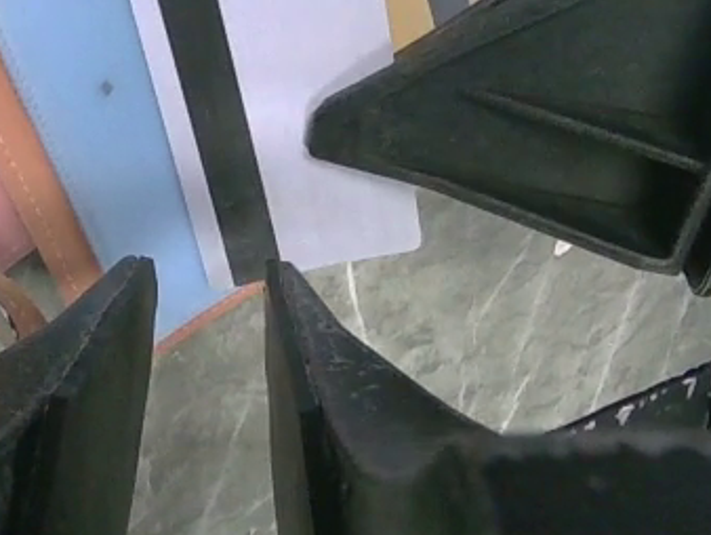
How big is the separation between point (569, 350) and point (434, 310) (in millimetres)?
71

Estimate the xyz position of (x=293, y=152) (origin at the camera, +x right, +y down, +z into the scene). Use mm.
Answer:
(-15, -27, 192)

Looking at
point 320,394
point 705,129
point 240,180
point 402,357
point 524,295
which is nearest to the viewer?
point 320,394

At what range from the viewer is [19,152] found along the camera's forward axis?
16.7 centimetres

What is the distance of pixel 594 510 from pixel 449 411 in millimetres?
53

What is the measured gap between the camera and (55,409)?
7.9 cm

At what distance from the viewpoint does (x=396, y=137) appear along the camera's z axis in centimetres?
18.3

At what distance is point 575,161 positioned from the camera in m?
0.181

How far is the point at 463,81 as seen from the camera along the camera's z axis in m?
0.174

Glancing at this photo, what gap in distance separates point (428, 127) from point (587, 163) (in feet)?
0.112

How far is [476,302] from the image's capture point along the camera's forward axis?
0.897ft

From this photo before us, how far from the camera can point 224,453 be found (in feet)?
0.755

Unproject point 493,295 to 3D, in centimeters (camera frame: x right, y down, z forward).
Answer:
(4.4, 0.8, 27.7)

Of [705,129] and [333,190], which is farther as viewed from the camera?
[333,190]

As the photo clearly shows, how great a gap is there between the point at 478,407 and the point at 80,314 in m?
0.200

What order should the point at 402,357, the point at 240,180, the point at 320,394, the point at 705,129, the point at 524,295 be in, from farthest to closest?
the point at 524,295 > the point at 402,357 > the point at 240,180 > the point at 705,129 > the point at 320,394

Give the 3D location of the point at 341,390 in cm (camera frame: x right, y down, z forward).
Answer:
(-0.2, 1.3, 8.9)

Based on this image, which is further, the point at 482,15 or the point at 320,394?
the point at 482,15

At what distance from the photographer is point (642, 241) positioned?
6.96 inches

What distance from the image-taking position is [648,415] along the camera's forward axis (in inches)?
13.93

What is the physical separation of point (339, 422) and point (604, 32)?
0.378 ft

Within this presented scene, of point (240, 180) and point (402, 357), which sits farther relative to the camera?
point (402, 357)
